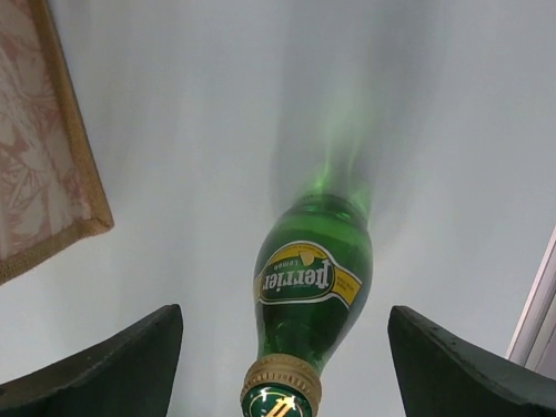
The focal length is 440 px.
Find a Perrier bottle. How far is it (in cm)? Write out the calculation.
Location: (313, 264)
Edge pixels: (254, 279), (353, 322)
Apparent size = sqrt((353 - 254)^2 + (322 - 279)^2) = 108 px
True size ≈ 5.4 cm
Depth = focal length * true size / apparent size = 440 * 5.4 / 108 = 22.0 cm
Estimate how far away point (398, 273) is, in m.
0.32
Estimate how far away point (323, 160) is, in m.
0.30
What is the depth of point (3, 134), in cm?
24.0
